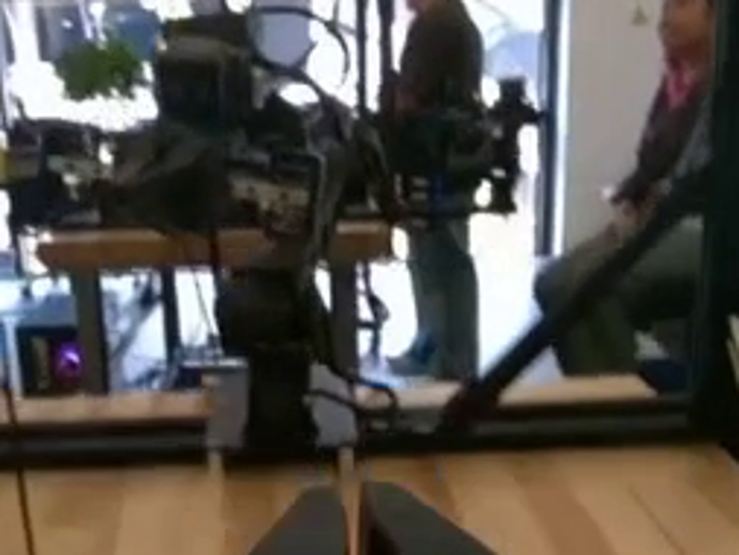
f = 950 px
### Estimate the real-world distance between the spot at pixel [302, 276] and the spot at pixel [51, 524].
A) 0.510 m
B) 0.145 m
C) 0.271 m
C)

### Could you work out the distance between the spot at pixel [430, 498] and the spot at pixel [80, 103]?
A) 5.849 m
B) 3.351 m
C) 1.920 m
C)

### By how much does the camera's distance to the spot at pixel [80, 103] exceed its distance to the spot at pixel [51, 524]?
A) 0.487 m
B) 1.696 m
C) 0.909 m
B)

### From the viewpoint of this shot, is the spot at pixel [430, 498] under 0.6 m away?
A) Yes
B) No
B)

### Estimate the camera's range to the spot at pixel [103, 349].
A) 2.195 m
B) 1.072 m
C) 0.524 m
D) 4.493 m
A)

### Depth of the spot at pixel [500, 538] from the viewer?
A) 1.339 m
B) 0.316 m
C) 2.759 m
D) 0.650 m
D)

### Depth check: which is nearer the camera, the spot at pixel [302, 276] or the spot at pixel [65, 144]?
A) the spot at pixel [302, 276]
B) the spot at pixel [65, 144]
B)

